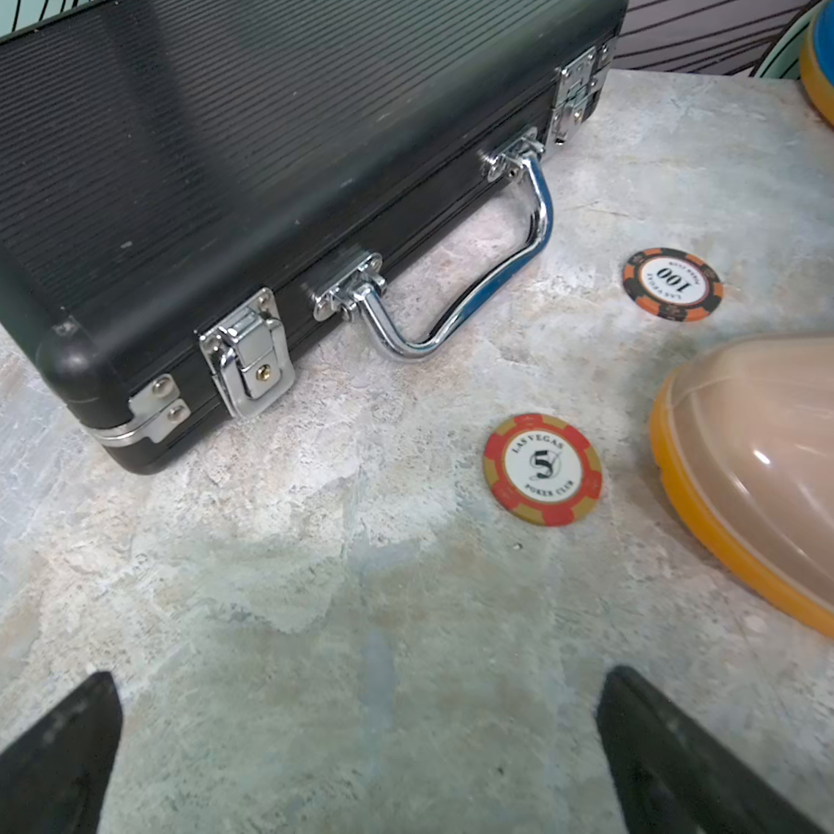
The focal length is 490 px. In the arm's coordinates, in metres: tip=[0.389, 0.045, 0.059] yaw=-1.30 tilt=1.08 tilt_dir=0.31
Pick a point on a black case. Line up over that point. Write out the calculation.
Black case: pixel (137, 164)
Spot straight below the gripper: (372, 712)
Error right in the image ≈ -0.081 m
Error up in the image ≈ 0.157 m
Image right, in the arm's axes = (cos(yaw), sin(yaw)) = (cos(-1.30), sin(-1.30)) = (0.267, -0.964)
Image up, in the arm's axes = (-sin(yaw), cos(yaw)) = (0.964, 0.267)
Move = error right · image right + error up · image up = -0.081 · (0.267, -0.964) + 0.157 · (0.964, 0.267) = (0.130, 0.120) m
Goal = tip + move = (0.389, 0.045) + (0.130, 0.120) = (0.519, 0.165) m
Length of the move = √(0.130² + 0.120²) = 0.177 m
Lined up to begin with (within 0.02 m)? 0.177 ≥ 0.02, so no
